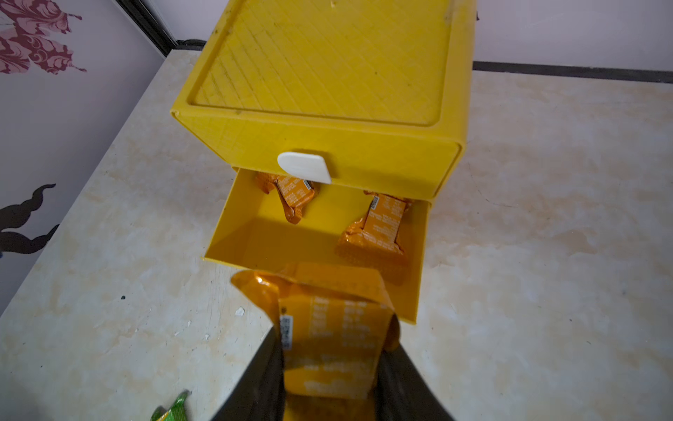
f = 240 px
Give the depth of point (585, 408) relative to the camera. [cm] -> 23.3 cm
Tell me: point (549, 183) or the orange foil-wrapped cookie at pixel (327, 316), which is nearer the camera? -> the orange foil-wrapped cookie at pixel (327, 316)
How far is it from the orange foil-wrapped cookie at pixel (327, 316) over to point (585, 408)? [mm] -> 340 mm
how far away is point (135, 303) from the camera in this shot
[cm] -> 37.0 cm
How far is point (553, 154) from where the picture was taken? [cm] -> 31.9 cm
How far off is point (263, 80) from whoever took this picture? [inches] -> 6.4 in
